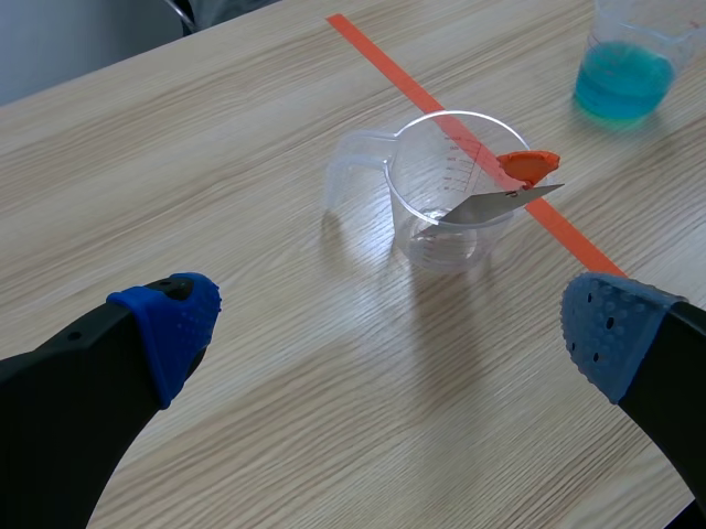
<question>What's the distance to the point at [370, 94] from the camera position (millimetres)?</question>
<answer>About 423 mm</answer>
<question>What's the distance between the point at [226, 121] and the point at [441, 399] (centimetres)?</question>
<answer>About 31.5 cm</answer>
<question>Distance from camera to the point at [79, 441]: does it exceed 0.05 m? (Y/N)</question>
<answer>Y</answer>
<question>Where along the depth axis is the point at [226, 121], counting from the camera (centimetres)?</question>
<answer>About 40.9 cm</answer>
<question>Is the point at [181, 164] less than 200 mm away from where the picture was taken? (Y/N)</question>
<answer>N</answer>
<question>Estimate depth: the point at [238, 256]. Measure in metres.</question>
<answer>About 0.339 m</answer>
